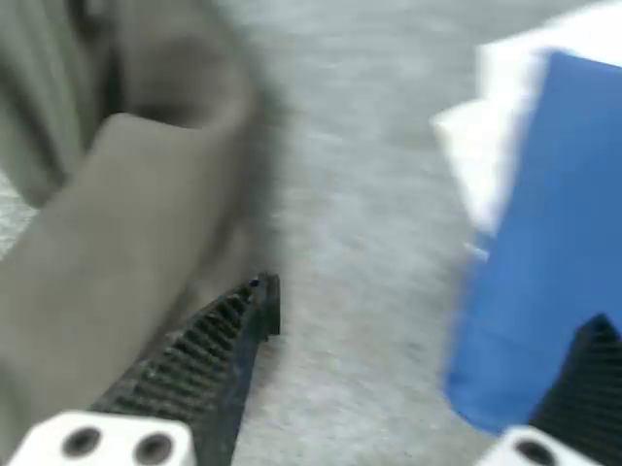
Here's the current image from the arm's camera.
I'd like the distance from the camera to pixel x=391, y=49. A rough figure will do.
Close to 0.16 metres.
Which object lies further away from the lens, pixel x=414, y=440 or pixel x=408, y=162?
Pixel x=414, y=440 is more distant.
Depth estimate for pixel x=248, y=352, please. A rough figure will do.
Looks like 0.11 metres.
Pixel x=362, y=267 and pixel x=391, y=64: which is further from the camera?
Pixel x=362, y=267 is the more distant one.
